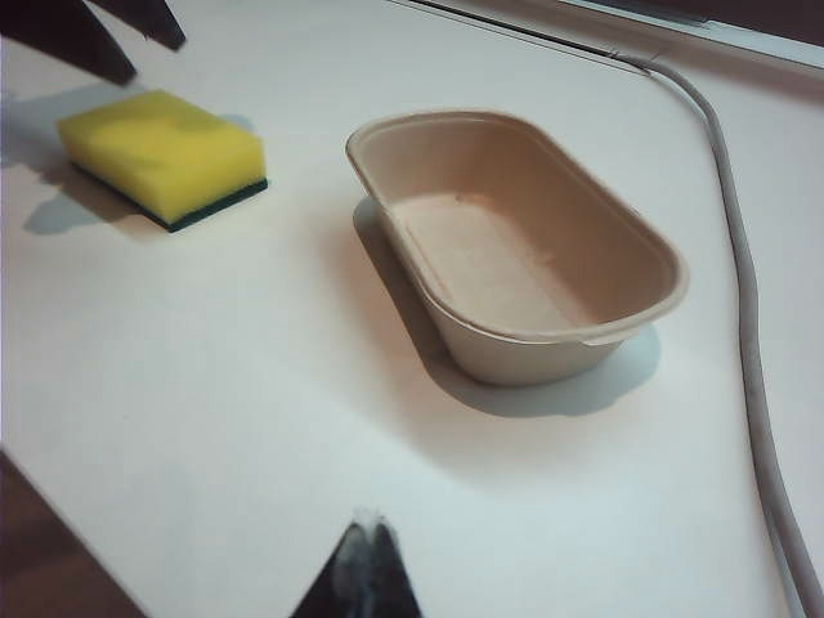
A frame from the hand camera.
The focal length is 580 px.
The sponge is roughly 10.6 centimetres across.
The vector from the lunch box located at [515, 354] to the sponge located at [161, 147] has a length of 23.4 centimetres.
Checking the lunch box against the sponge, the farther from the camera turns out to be the sponge.
